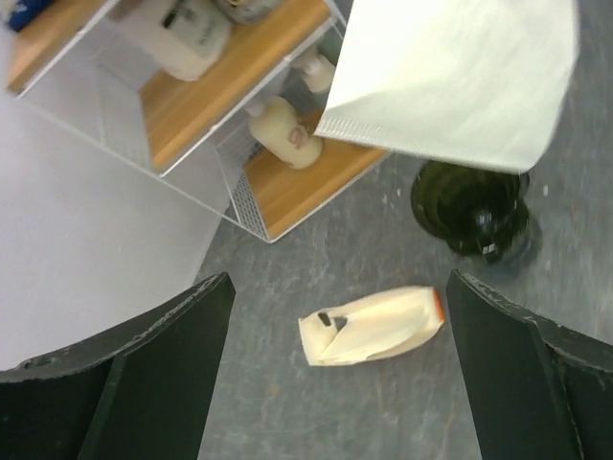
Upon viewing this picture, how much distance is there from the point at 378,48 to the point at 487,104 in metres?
0.05

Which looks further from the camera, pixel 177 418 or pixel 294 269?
pixel 294 269

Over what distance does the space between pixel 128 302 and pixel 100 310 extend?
46mm

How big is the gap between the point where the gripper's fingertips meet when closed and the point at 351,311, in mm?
382

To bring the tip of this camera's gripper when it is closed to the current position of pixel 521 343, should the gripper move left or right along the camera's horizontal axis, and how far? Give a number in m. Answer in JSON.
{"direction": "right", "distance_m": 0.034}

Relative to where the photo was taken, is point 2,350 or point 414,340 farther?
point 2,350

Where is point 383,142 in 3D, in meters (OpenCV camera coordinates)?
(0.032, -0.036, 0.168)

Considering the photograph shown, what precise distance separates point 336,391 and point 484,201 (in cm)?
32.1

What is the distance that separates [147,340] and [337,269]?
55.1cm

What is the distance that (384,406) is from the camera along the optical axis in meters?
0.52

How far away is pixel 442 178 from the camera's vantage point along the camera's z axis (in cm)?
42.1

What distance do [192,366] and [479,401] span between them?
0.263ft

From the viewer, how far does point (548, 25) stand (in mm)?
151

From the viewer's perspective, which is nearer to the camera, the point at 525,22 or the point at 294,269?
the point at 525,22

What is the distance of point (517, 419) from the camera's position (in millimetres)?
88

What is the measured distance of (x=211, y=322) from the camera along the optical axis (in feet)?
0.42

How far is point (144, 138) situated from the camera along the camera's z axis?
0.57 meters

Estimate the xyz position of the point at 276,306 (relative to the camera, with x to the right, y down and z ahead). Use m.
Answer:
(-0.047, 0.123, 0.674)

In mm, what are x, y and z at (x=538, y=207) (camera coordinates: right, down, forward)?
(294, -29, 498)

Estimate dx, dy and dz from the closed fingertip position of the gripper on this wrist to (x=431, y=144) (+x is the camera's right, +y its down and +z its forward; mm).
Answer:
(42, -56, 24)

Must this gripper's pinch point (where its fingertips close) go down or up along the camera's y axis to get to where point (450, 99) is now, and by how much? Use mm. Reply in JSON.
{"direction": "up", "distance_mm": 71}

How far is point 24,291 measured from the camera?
61.5cm

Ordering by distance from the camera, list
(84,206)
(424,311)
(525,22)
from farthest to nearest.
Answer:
(84,206) → (424,311) → (525,22)

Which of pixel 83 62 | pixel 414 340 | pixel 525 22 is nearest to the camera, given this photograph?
pixel 525 22

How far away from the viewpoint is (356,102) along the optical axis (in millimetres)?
157

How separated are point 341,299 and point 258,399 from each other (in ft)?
0.65

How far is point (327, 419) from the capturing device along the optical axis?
1.832 feet
